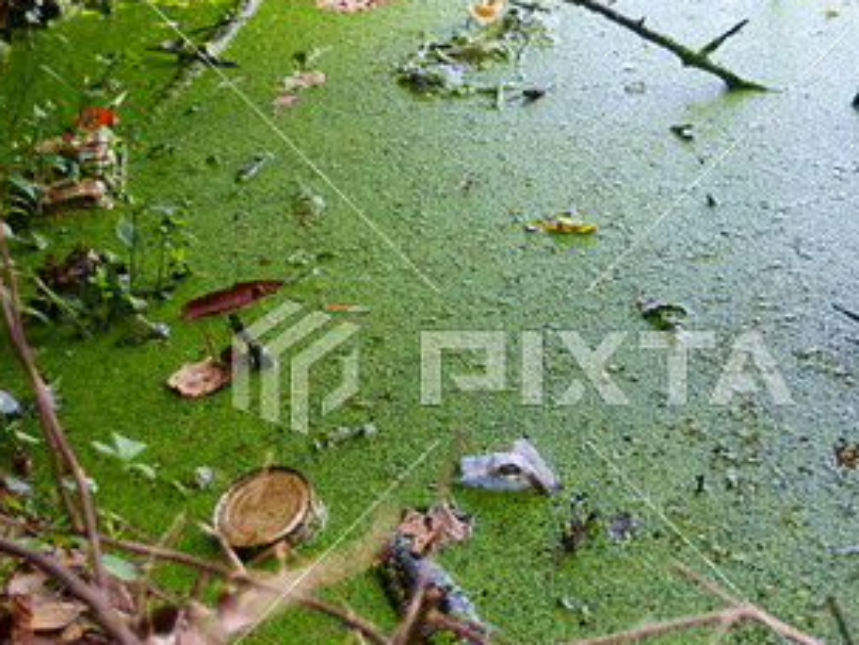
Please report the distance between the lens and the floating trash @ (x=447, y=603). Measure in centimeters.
132.9 centimeters
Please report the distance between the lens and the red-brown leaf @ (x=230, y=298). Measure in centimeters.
169.3 centimeters
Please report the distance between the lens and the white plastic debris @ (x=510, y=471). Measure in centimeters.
144.0 centimeters
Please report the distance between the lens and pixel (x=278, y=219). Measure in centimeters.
180.7 centimeters
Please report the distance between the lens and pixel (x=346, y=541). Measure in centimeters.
140.9 centimeters
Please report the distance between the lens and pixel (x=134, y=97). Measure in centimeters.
207.0 centimeters
